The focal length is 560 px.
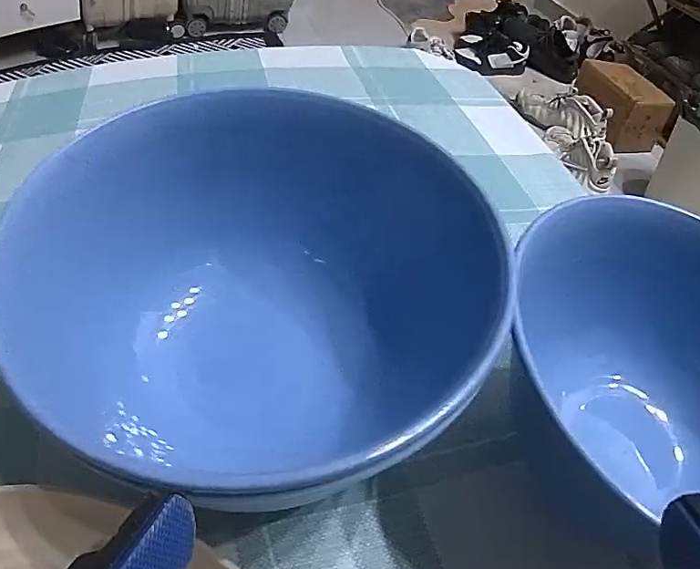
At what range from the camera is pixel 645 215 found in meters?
0.27

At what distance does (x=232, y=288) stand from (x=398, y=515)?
140 millimetres

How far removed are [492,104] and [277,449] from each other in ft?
1.41

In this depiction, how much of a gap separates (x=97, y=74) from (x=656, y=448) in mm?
574

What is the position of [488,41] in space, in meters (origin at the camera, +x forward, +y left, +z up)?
(1.881, -0.482, 0.908)

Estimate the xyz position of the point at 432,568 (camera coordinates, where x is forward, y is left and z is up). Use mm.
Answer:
(221, -34, -125)

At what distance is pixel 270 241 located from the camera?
29.1 cm

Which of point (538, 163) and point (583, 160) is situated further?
point (583, 160)

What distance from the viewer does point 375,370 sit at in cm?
26.1

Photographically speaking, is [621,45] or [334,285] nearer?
[334,285]

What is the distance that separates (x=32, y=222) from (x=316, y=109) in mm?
144

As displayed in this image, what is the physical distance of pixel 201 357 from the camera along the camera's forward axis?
263 mm

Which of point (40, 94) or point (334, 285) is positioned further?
point (40, 94)

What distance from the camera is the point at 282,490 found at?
138 millimetres

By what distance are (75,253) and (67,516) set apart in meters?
0.11

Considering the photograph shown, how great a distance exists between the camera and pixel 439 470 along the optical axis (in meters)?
0.26

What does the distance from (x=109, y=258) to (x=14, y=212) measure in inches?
2.35

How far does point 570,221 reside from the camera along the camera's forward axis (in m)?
0.24

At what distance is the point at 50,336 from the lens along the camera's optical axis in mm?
194

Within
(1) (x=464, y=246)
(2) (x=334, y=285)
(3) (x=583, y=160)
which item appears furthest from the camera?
(3) (x=583, y=160)

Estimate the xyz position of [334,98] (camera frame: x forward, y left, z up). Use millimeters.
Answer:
(267, 9, 92)

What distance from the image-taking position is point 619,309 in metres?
0.28

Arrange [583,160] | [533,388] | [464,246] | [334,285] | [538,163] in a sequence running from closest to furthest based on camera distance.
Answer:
[533,388] < [464,246] < [334,285] < [538,163] < [583,160]
